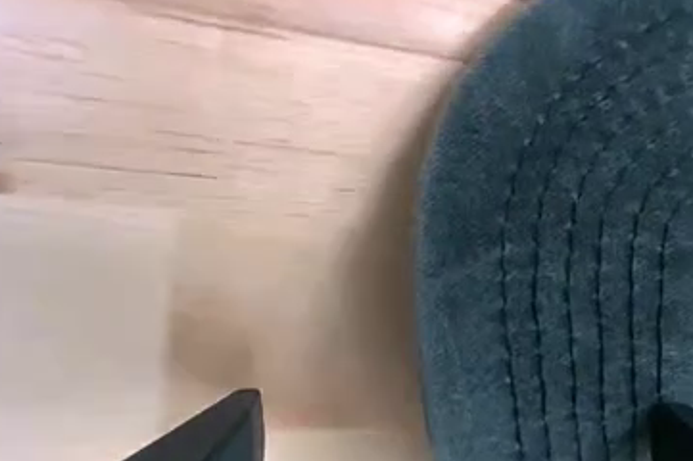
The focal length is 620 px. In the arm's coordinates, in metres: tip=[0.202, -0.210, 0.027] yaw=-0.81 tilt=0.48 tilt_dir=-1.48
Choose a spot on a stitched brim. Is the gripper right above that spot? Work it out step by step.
Stitched brim: at (567, 300)
Where the gripper would land: (463, 384)
Offset right in the image ~ 0.022 m
Offset up in the image ~ 0.014 m
Image right, in the arm's axes = (cos(yaw), sin(yaw)) = (cos(-0.81), sin(-0.81)) = (0.689, -0.724)
Image up, in the arm's axes = (-sin(yaw), cos(yaw)) = (0.724, 0.689)
Move = offset right * image right + offset up * image up = 0.022 * (0.689, -0.724) + 0.014 * (0.724, 0.689) = (0.025, -0.006) m
Goal = tip + move = (0.202, -0.210) + (0.025, -0.006) = (0.227, -0.216) m
Length of the move = sqrt(0.025**2 + (-0.006)**2) = 0.026 m
Lined up (within 0.02 m)? 0.026 >= 0.02, so no
